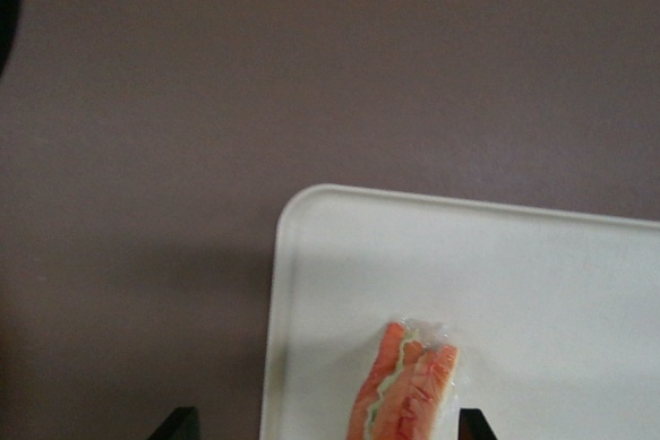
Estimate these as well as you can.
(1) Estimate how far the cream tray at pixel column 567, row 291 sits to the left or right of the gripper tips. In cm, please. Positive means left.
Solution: -15.1
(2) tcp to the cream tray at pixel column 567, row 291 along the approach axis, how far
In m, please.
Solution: 0.138
